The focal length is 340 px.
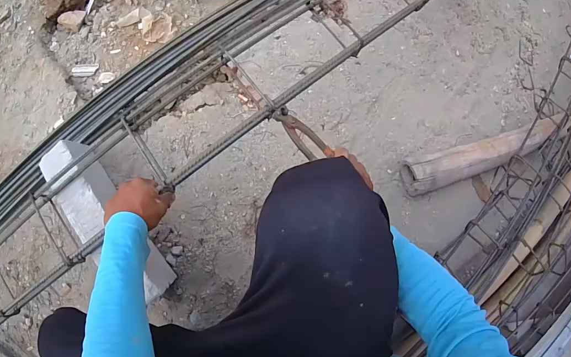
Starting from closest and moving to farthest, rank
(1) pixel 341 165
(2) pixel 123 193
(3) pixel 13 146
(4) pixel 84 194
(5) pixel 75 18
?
(1) pixel 341 165 < (2) pixel 123 193 < (4) pixel 84 194 < (3) pixel 13 146 < (5) pixel 75 18

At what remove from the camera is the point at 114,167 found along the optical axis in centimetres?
73.7

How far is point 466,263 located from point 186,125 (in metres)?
0.785

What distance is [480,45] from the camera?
2.912 feet

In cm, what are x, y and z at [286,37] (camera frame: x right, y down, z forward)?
(0.8, -36.0, 81.7)

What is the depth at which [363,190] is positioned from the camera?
316 millimetres

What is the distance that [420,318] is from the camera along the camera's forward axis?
41.6cm

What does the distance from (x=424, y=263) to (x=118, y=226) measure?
0.430m

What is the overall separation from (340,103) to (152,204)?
20.00 inches

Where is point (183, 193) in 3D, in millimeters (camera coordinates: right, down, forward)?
(-233, 35, 750)

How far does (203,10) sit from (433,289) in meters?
0.927

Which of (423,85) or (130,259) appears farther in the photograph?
(423,85)

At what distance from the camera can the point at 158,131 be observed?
0.766 m

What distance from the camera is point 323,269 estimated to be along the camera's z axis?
288mm

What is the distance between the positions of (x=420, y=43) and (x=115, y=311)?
0.935m

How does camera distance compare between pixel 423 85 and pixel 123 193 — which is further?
pixel 423 85

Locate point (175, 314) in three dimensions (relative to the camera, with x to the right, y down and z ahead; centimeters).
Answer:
(-24.8, 32.1, 71.7)

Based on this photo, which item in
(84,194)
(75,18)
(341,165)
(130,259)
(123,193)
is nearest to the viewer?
(341,165)

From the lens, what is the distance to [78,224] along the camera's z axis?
1.739 ft

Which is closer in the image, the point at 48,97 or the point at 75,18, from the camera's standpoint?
the point at 48,97

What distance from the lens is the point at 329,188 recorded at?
11.33 inches

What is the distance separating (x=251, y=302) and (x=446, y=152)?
605mm

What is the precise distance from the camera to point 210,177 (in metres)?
0.763
